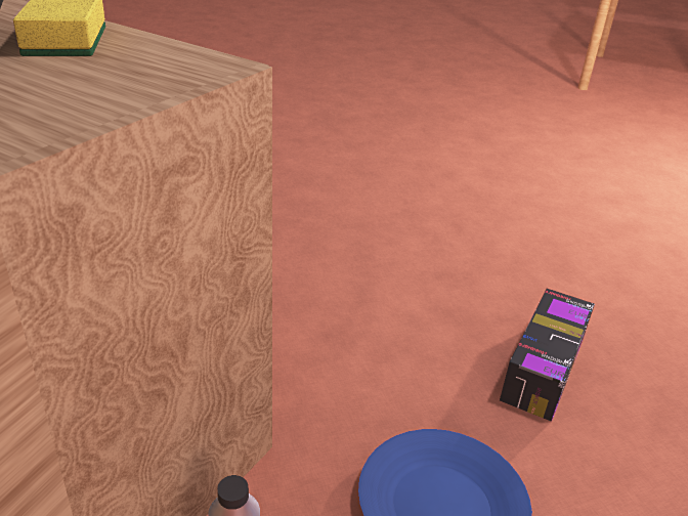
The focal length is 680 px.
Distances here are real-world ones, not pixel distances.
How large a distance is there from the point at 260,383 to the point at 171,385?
164mm

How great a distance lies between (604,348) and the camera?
41.70 inches

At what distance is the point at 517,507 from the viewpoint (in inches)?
31.00

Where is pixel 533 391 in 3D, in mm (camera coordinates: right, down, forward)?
(254, 179, 914)

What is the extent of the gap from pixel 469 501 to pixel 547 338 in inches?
10.51

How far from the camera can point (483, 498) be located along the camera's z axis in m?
0.81

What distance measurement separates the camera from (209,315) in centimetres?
63.6

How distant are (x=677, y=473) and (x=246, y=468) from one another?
54.0 cm

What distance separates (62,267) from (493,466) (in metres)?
0.58

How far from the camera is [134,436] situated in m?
0.60

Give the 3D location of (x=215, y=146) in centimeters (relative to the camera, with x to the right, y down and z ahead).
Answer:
(-10.6, -9.2, 55.9)

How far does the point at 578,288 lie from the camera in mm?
1190

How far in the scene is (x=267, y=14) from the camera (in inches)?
101.46

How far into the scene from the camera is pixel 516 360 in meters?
0.91

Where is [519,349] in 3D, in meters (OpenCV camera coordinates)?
(0.239, 0.125, 0.931)

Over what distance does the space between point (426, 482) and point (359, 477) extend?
0.280 ft

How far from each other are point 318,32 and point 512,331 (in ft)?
5.45

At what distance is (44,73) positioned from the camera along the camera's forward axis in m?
0.55
